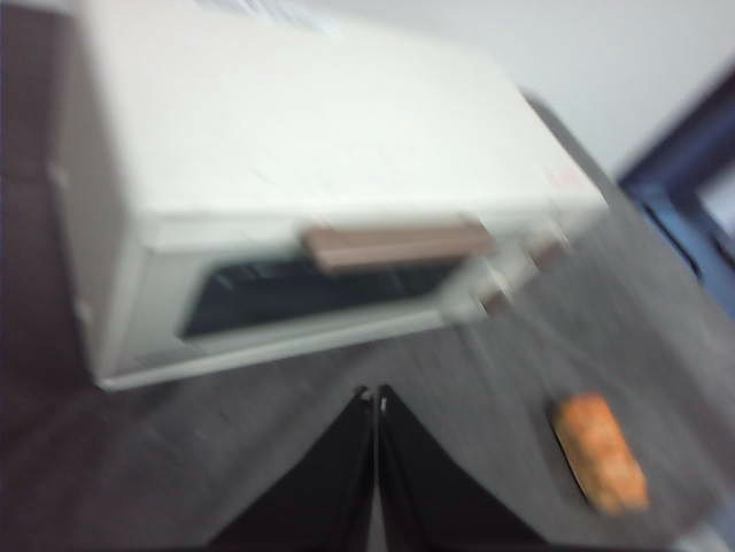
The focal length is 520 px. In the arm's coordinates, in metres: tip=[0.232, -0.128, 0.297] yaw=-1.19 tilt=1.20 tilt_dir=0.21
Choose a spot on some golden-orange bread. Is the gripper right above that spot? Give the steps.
Golden-orange bread: at (609, 474)
Where the gripper would land: below the image
Error right in the image ≈ 0.330 m
Error up in the image ≈ 0.148 m
Image right, in the arm's axes = (cos(yaw), sin(yaw)) = (cos(-1.19), sin(-1.19)) = (0.372, -0.928)
Image up, in the arm's axes = (-sin(yaw), cos(yaw)) = (0.928, 0.372)
Move = error right × image right + error up × image up = 0.330 × (0.372, -0.928) + 0.148 × (0.928, 0.372) = (0.260, -0.251) m
Target = tip + move = (0.232, -0.128) + (0.260, -0.251) = (0.492, -0.379) m
Length of the move = √(0.260² + (-0.251)²) = 0.361 m
Lined up (within 0.02 m)? 0.361 ≥ 0.02, so no
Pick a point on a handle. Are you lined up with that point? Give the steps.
Handle: at (338, 250)
Where the gripper would land: below the image
Error right in the image ≈ 0.008 m
Error up in the image ≈ 0.134 m
Image right, in the arm's axes = (cos(yaw), sin(yaw)) = (cos(-1.19), sin(-1.19)) = (0.372, -0.928)
Image up, in the arm's axes = (-sin(yaw), cos(yaw)) = (0.928, 0.372)
Move = error right × image right + error up × image up = 0.008 × (0.372, -0.928) + 0.134 × (0.928, 0.372) = (0.127, 0.042) m
Target = tip + move = (0.232, -0.128) + (0.127, 0.042) = (0.359, -0.086) m
Length of the move = √(0.127² + 0.042²) = 0.134 m
Lined up (within 0.02 m)? 0.134 ≥ 0.02, so no
